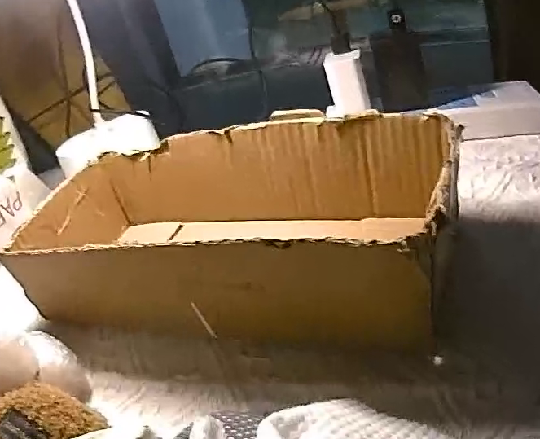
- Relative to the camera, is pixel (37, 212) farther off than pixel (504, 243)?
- Yes.
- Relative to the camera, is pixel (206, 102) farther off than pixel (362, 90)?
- Yes.
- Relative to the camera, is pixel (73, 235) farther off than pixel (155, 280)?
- Yes.
